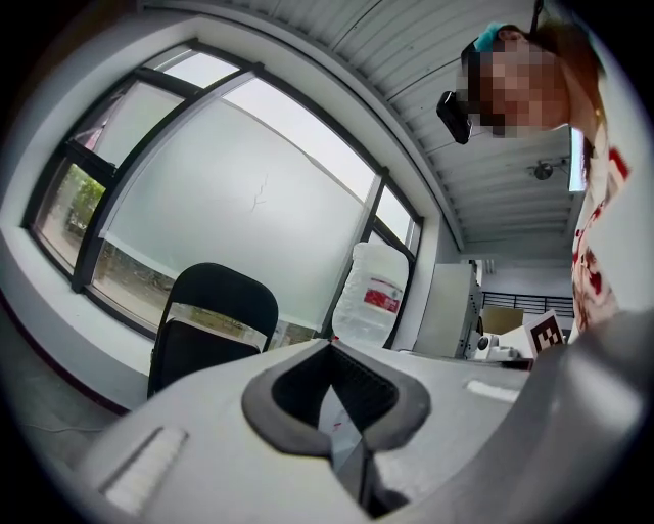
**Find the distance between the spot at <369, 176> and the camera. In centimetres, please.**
About 147.4cm.

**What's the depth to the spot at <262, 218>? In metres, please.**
I'd estimate 0.926m.

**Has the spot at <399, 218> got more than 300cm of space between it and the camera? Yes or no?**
no

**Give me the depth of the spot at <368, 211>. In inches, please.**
Maybe 52.6in.

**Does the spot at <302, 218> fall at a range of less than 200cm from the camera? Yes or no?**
yes

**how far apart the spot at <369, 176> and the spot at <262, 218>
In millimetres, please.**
About 1198mm, straight-line.

